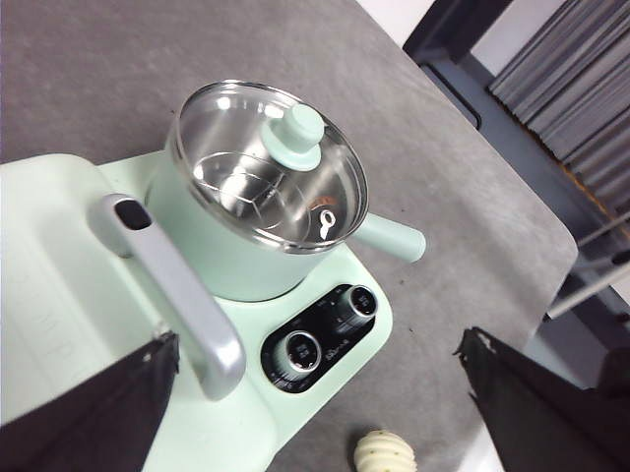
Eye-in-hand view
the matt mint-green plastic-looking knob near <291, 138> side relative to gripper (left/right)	left
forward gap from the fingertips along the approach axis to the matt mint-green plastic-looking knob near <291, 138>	20.5 cm
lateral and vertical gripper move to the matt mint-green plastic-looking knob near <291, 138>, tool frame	left by 2.2 cm and up by 2.7 cm
